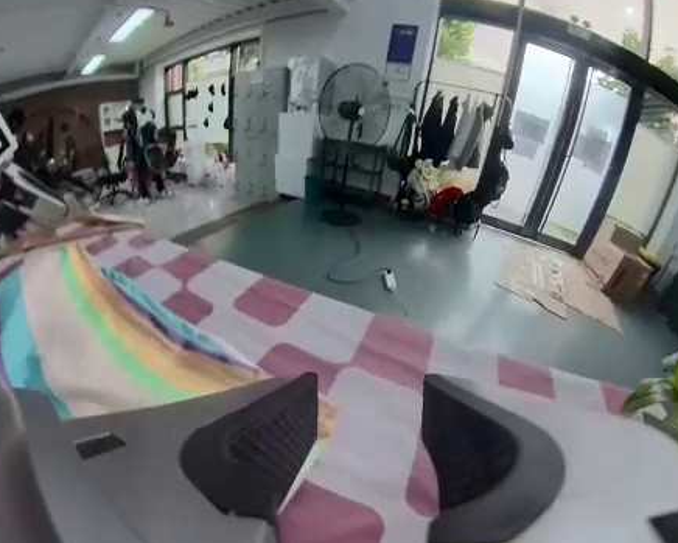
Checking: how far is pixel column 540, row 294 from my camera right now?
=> About 59.1 inches.
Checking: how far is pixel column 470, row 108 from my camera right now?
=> About 70.5 inches.
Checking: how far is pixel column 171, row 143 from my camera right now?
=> About 159.1 inches.
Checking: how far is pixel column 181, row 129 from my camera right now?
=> About 166.3 inches.
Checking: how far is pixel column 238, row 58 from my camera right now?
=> About 118.0 inches.
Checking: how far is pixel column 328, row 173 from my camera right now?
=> About 115.6 inches.
